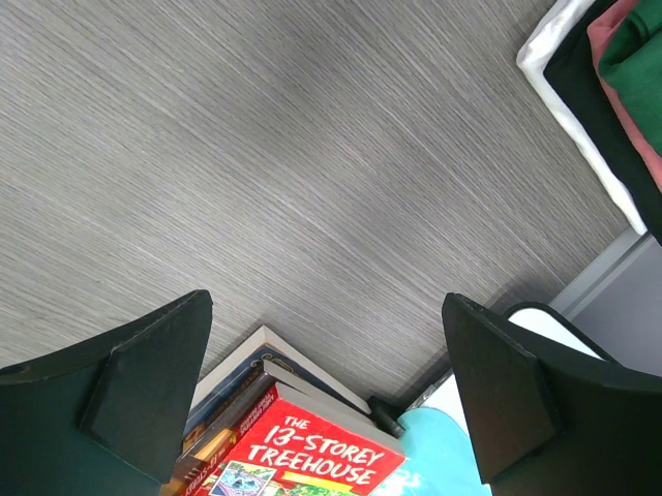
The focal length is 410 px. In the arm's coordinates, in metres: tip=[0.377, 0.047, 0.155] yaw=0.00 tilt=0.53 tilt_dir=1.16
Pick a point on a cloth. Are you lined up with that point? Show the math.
Cloth: at (557, 23)
Going straight down, the gripper lands at: (281, 197)
Offset right in the image ≈ 0.166 m
Offset up in the image ≈ 0.107 m
Image right, in the arm's axes = (cos(yaw), sin(yaw)) = (cos(0.00), sin(0.00)) = (1.000, 0.000)
Image up, in the arm's axes = (-sin(yaw), cos(yaw)) = (0.000, 1.000)
Move = offset right × image right + offset up × image up = 0.166 × (1.000, 0.000) + 0.107 × (0.000, 1.000) = (0.166, 0.107) m
Target = tip + move = (0.377, 0.047) + (0.166, 0.107) = (0.543, 0.154) m
Length of the move = √(0.166² + 0.107²) = 0.197 m
Lined up (within 0.02 m)? 0.197 ≥ 0.02, so no
